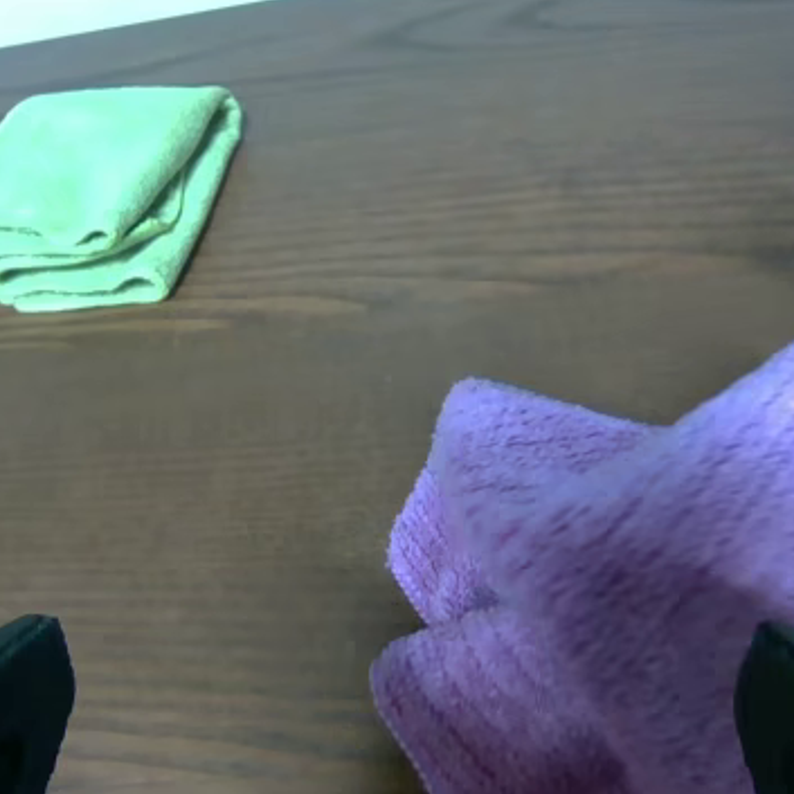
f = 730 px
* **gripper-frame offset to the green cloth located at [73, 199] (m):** left: 0.158, up: 0.004 and forward: 0.290
